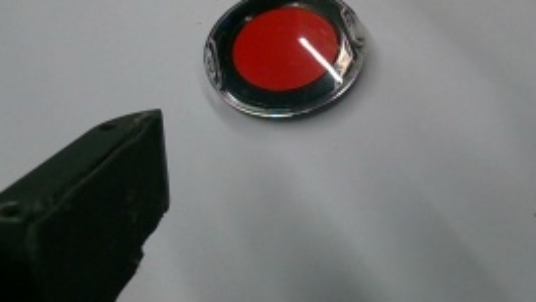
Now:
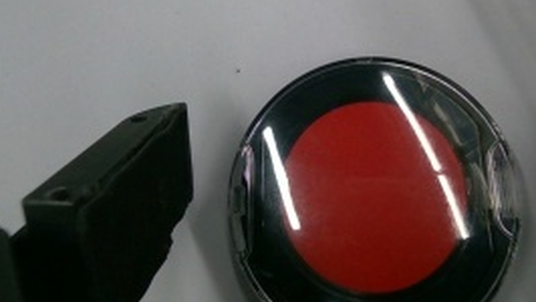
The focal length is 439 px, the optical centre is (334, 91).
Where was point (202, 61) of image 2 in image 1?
[175, 24]
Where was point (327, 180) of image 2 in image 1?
[257, 47]
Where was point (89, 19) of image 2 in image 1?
[101, 21]
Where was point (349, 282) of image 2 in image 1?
[279, 88]
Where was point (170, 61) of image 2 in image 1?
[155, 28]
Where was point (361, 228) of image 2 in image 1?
[280, 62]
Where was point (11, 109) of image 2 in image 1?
[57, 74]
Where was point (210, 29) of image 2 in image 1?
[177, 9]
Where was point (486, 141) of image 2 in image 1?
[338, 11]
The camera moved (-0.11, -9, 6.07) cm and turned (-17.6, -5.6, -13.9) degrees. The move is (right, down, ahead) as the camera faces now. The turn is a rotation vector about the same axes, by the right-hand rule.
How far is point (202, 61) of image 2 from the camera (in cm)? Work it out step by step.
Match in image 1: (175, 24)
Lens distortion: small
Without the rotation = (175, 24) rotated by (17.6, 5.6, 13.9) degrees = (246, -156)
Disparity in y = -156 - 61 = -217 px
Pixels from centre = -156 - 91 = -247 px
Depth = (focal length * move down - pixels from centre * move ahead) / disparity = (439 * (-9) - (-247) * 6.07) / (-217) = (-3951 - (-1499.29)) / (-217) = -2451.71 / (-217) = 11.3 cm
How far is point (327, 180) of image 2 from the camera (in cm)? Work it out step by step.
Match in image 1: (257, 47)
Lens distortion: small
Without the rotation = (257, 47) rotated by (17.6, 5.6, 13.9) degrees = (327, -110)
Disparity in y = -110 - 180 = -290 px
Pixels from centre = -110 - 91 = -201 px
Depth = (focal length * move down - pixels from centre * move ahead) / disparity = (439 * (-9) - (-201) * 6.07) / (-290) = (-3951 - (-1220.07)) / (-290) = -2730.93 / (-290) = 9.4 cm
